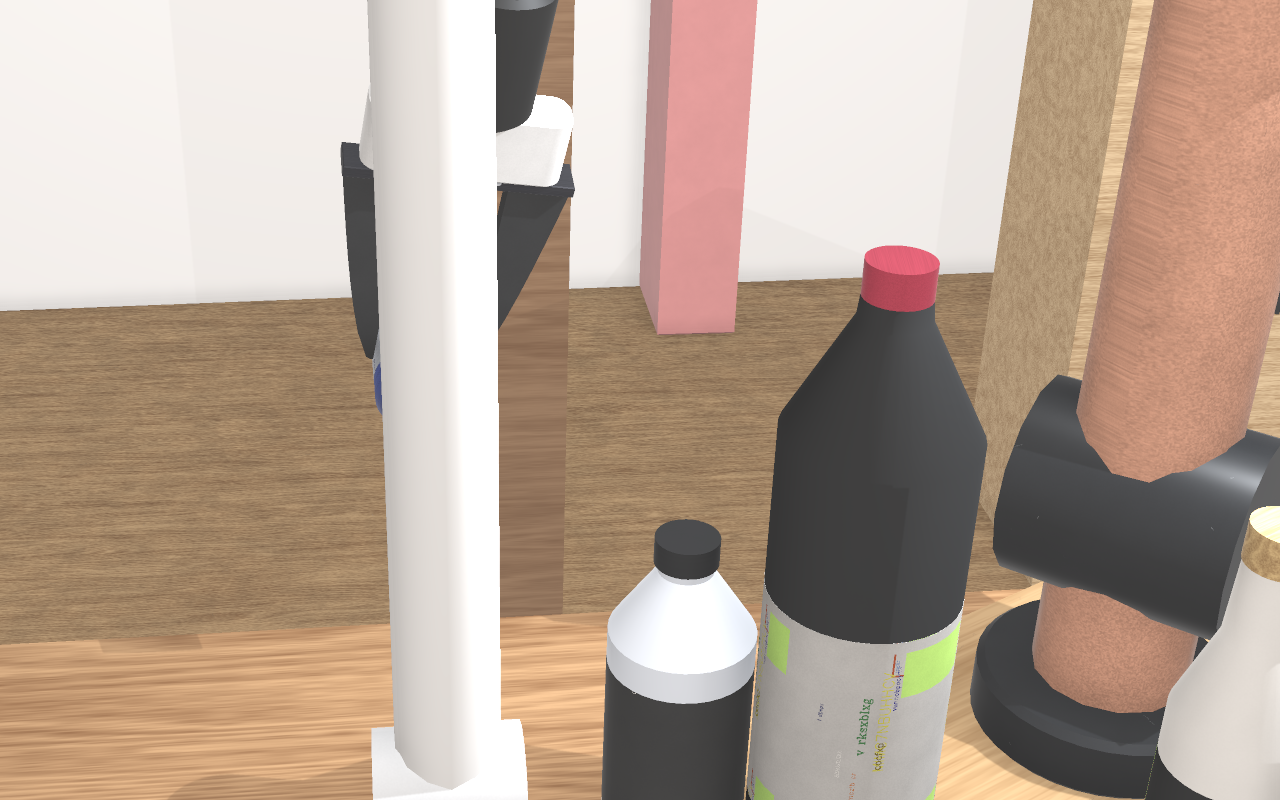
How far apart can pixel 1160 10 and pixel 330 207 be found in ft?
9.114

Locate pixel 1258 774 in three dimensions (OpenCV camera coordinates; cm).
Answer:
(24.9, 15.0, 68.9)

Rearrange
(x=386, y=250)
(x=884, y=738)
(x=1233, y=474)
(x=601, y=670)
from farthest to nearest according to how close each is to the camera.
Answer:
(x=601, y=670) → (x=1233, y=474) → (x=884, y=738) → (x=386, y=250)

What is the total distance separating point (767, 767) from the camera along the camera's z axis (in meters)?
0.778

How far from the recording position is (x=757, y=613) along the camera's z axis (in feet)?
3.305

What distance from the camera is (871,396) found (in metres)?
0.685

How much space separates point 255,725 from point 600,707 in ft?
0.597

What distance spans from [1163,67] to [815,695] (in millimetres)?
314

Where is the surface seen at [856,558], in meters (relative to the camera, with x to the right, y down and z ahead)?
(0.089, 0.065, 0.702)

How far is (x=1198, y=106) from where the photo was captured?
74.4 cm

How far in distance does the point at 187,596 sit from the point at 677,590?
1.910 m

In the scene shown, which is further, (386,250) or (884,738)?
(884,738)

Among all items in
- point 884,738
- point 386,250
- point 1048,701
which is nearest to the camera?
point 386,250

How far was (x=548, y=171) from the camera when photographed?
811mm

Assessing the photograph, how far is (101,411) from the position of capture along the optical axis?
3027 mm

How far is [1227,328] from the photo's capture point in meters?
0.782

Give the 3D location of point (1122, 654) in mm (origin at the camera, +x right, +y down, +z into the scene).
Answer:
(243, 128, 863)

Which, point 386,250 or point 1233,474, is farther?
point 1233,474

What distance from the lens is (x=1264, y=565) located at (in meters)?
0.666

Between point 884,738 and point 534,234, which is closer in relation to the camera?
point 884,738

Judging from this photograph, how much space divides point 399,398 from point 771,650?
0.835ft

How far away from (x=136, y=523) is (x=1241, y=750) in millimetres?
2272

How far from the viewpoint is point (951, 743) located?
0.907m
